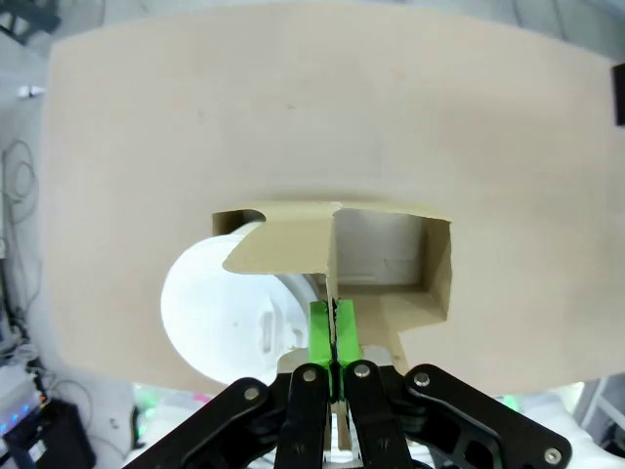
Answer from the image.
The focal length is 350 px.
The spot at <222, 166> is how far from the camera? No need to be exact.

Roughly 47 cm

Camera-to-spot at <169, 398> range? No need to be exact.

Roughly 67 cm

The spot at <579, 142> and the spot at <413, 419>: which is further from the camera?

The spot at <579, 142>

